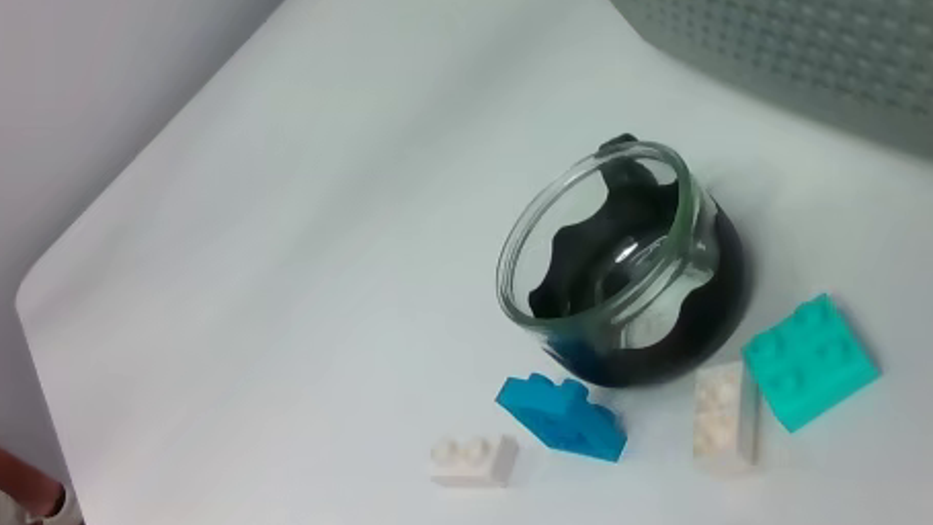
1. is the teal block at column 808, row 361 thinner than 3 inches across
yes
